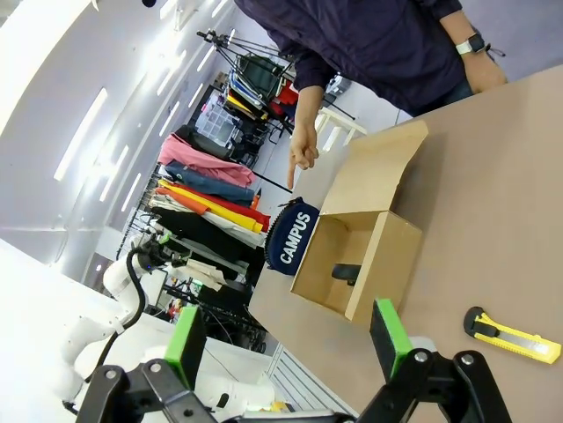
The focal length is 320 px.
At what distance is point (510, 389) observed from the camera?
0.252 metres

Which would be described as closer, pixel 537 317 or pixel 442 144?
pixel 537 317

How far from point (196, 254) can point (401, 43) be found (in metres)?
1.858

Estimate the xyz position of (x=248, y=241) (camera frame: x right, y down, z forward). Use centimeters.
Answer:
(-22.5, 15.2, 210.5)

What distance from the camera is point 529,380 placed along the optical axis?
237mm

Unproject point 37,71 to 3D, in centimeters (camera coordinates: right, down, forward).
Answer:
(-164.8, -98.1, 153.0)

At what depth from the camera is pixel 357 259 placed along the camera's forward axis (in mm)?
650

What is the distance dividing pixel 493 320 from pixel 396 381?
1.046ft

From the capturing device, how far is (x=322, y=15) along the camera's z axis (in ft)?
1.882

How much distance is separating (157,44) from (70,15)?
2221mm

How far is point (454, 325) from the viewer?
37.0 centimetres

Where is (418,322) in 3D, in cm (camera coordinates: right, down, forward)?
(20.2, 15.5, 43.2)

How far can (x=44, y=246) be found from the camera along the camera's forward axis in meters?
2.917

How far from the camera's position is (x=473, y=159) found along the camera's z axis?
45.2 cm

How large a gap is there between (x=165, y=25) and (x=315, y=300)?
4197mm

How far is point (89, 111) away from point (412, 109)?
315.4 centimetres

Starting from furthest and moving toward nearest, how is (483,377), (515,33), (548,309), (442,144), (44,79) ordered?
(44,79) > (515,33) > (442,144) > (548,309) > (483,377)

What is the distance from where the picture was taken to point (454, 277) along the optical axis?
1.333 feet

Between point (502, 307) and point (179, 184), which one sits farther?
point (179, 184)

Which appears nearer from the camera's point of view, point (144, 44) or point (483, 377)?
point (483, 377)

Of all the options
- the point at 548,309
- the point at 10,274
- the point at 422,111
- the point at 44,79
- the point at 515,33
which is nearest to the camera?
the point at 548,309

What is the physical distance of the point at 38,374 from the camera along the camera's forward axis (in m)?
1.179

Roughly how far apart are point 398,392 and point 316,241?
23.66 inches
